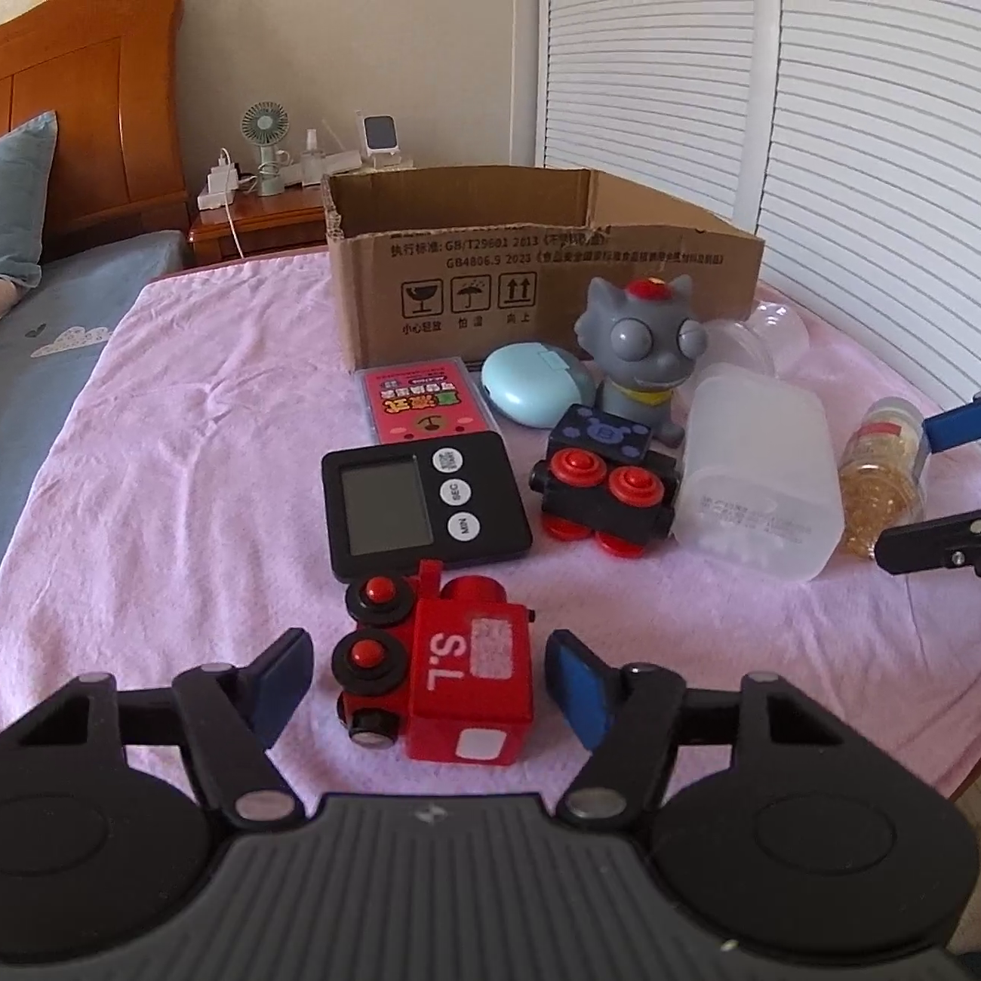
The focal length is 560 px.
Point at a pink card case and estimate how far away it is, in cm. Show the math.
Location: (426, 401)
Edge pixels: (367, 406), (481, 393)
Size in the image = √((481 - 367)² + (406 - 393)²) = 115 px
Actual size ≈ 5.2 cm
Depth = focal length · actual size / size in the image = 560 · 5.2 / 115 = 25.3 cm
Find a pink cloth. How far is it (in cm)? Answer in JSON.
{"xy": [173, 453], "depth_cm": 24.4}
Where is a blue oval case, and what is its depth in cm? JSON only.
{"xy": [536, 378], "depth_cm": 24.6}
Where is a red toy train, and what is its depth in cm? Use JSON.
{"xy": [453, 680], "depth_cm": 12.7}
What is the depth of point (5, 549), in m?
0.314
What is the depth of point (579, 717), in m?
0.117
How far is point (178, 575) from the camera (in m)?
0.190
